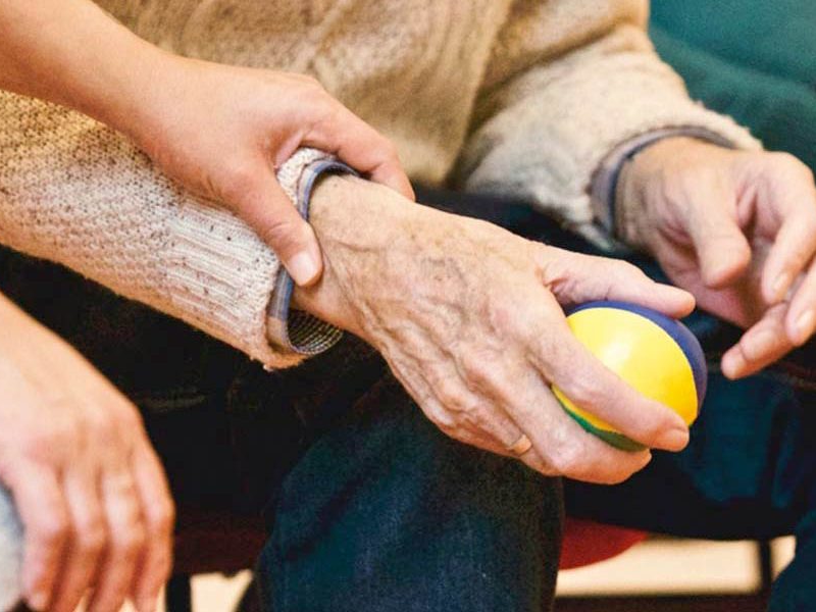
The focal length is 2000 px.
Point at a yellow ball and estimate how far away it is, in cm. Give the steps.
Location: (640, 361)
Opposite edges: (572, 310), (698, 408)
Span in the image = sqrt((698 - 572)^2 + (408 - 310)^2) = 160 px
Actual span ≈ 6.4 cm
Depth = focal length * actual span / span in the image = 2000 * 6.4 / 160 = 80.0 cm
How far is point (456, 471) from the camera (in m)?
0.89
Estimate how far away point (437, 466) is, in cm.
88.5
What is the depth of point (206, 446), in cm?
96.7
